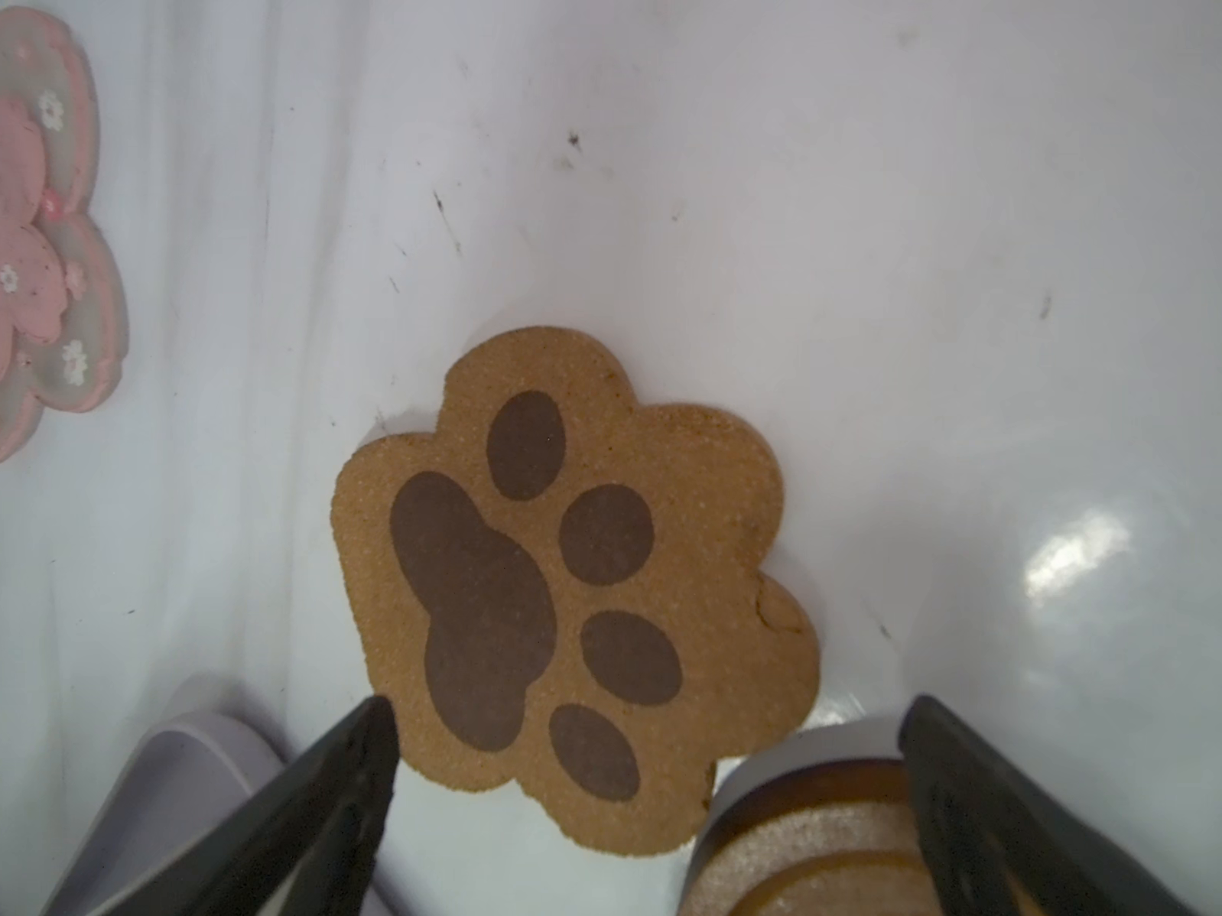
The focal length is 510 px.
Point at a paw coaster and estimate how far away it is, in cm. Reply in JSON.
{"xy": [589, 651], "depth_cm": 12.2}
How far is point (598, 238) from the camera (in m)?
0.113
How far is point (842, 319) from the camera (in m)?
0.098
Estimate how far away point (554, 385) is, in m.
0.116
